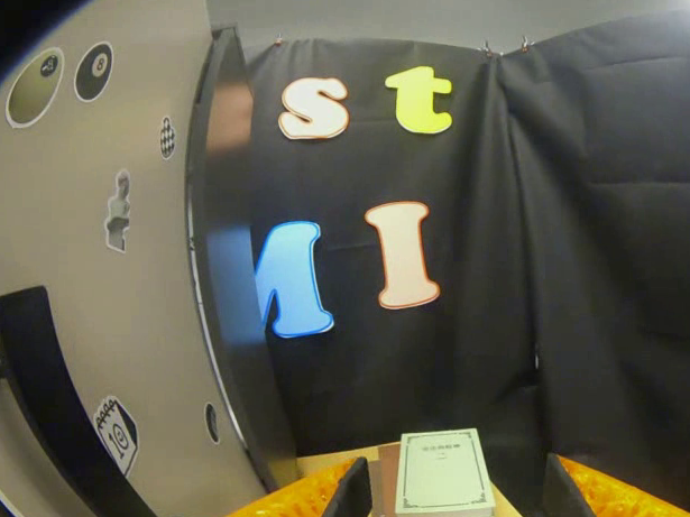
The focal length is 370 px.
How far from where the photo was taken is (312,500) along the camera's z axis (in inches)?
3.79

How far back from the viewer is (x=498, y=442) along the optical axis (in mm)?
362

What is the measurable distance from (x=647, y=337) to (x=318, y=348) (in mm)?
339

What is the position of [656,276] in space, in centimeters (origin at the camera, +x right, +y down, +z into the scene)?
(27.1, 0.6, 22.8)

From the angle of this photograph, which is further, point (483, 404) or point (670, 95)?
point (483, 404)

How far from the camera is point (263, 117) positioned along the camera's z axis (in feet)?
1.210

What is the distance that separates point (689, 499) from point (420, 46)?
28.09 inches

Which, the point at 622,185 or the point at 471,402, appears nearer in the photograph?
the point at 622,185

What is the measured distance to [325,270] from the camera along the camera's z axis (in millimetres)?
379

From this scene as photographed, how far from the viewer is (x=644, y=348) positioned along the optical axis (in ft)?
0.772

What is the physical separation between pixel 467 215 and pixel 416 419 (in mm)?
286

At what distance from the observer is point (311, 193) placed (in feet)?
1.247

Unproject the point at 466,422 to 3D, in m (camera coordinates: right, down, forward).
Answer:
(0.142, 0.231, 0.381)

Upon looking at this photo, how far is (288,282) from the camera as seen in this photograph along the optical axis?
0.369m

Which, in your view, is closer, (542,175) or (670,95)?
(670,95)

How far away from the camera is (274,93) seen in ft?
1.225

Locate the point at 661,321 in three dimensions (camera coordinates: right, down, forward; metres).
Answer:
(0.279, 0.054, 0.222)

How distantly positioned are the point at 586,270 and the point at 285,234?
31.2 centimetres

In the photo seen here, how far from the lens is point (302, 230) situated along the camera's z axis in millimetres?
374

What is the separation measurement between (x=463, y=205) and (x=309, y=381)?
287 mm

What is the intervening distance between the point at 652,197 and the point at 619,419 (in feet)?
0.850
